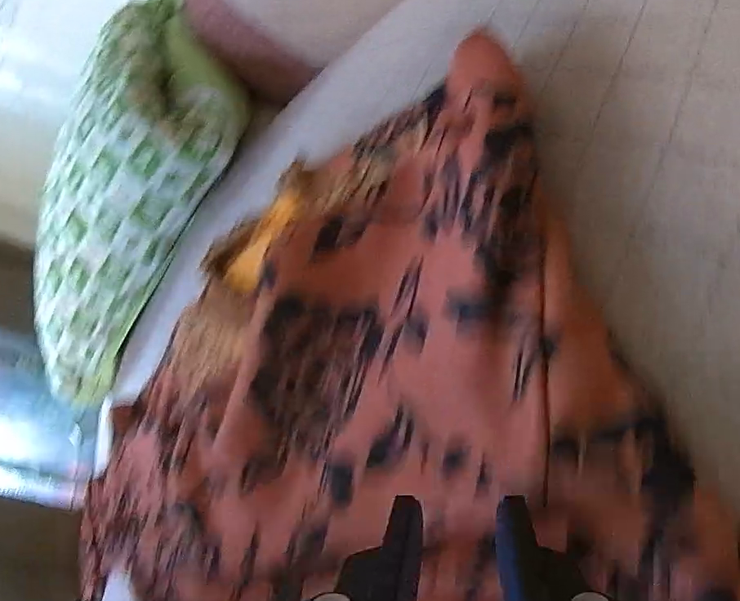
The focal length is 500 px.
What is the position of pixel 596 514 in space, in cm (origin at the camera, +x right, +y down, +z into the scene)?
(5.5, 5.2, 10.5)

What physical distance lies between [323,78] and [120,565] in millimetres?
508

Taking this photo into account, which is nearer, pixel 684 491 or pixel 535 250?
pixel 684 491

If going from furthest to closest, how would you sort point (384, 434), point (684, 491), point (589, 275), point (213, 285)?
point (213, 285)
point (384, 434)
point (589, 275)
point (684, 491)

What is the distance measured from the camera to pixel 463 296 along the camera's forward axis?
0.15 metres

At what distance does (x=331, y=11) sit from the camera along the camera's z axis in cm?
44.3

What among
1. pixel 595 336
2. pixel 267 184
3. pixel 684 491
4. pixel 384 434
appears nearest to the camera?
pixel 684 491

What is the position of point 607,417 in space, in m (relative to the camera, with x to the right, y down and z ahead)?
(0.060, 0.029, 0.115)

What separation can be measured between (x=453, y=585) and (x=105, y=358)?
63.6 cm

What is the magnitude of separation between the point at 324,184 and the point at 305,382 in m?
0.13

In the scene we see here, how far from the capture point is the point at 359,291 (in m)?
0.22

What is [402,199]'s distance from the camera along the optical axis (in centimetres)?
22.3

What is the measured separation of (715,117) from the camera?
0.13m

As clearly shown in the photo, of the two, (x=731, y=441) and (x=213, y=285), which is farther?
(x=213, y=285)

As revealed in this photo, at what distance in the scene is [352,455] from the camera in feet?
0.61

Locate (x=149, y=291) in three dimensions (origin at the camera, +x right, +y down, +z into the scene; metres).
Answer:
(-0.279, -0.019, 0.589)

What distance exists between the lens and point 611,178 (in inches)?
6.20

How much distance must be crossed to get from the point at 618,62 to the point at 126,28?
634 millimetres

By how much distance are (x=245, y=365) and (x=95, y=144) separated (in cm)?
41.5

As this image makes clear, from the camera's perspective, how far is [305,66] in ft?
1.64

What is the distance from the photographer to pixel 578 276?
154 mm

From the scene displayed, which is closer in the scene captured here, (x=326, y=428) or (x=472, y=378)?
(x=472, y=378)

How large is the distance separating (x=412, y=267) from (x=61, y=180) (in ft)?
1.81
